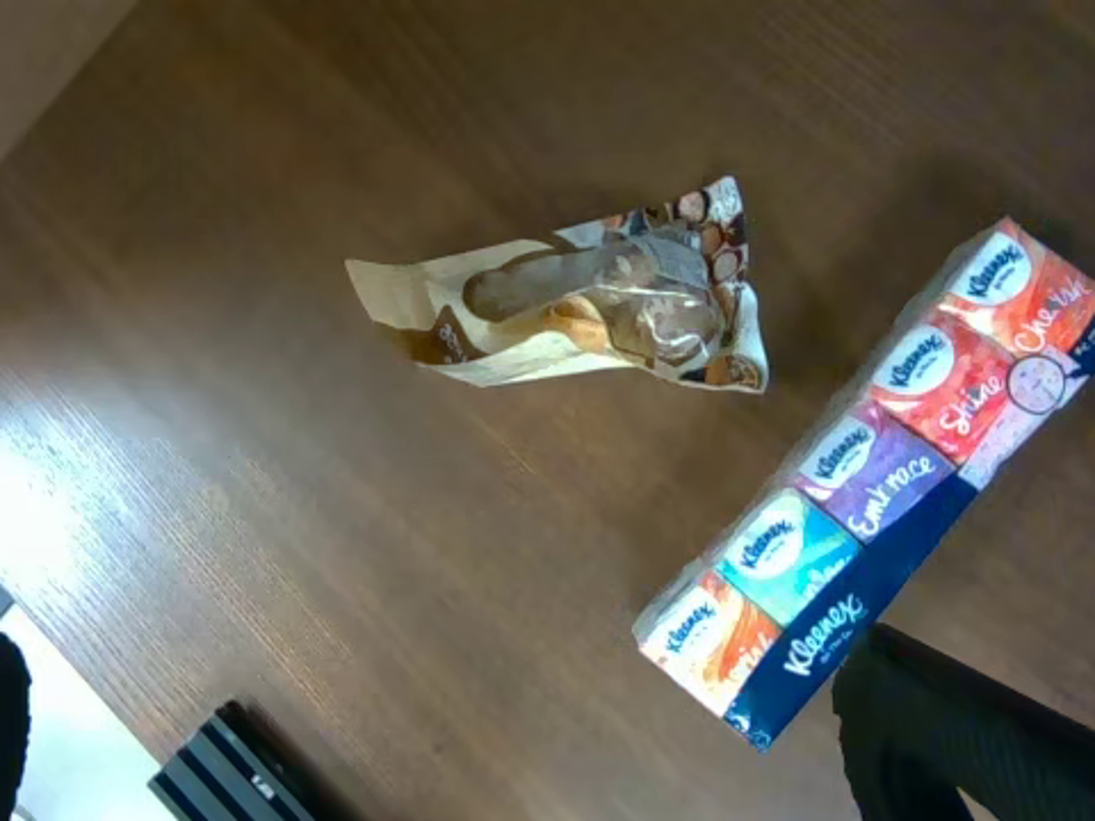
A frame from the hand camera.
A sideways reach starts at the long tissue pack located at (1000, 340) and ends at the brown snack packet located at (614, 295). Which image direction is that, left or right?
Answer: left
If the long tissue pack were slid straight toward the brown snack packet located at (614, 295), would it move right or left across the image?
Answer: left
